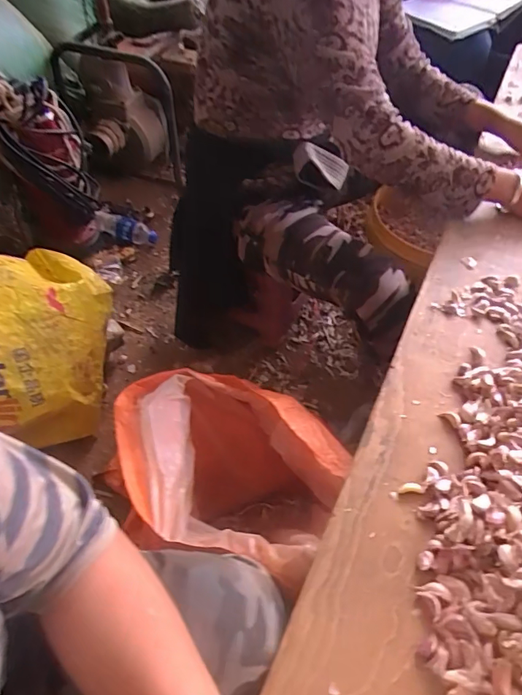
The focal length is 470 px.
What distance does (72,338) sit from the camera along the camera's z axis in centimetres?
93.0

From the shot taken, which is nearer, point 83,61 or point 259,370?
point 259,370

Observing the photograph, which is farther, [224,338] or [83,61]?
[83,61]

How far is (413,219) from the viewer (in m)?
1.06

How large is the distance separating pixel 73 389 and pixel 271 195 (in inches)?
21.47

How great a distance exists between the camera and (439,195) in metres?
0.77

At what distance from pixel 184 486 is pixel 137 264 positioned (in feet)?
3.04

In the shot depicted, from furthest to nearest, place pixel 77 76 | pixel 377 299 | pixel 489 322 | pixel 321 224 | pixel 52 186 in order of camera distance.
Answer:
1. pixel 77 76
2. pixel 52 186
3. pixel 321 224
4. pixel 377 299
5. pixel 489 322

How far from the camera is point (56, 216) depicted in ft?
4.22

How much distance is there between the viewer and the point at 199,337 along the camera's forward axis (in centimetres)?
126.7

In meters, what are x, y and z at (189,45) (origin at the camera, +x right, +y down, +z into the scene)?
(-0.230, -0.967, 1.539)

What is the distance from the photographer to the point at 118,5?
1545mm

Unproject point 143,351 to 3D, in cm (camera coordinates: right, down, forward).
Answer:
(-29.5, 1.0, 119.5)

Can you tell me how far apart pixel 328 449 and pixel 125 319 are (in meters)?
0.83

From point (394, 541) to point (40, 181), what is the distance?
110.8cm

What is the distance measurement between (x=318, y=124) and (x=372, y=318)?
0.40 metres

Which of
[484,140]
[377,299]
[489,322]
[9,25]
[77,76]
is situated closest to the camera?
[489,322]

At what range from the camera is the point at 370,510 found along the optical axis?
0.48 m

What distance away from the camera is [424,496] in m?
0.48

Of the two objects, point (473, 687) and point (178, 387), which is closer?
point (473, 687)

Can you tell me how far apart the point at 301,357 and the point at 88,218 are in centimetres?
71.2

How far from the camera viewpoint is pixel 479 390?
557 mm

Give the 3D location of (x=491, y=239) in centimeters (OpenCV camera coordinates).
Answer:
(36.9, -17.3, 76.4)
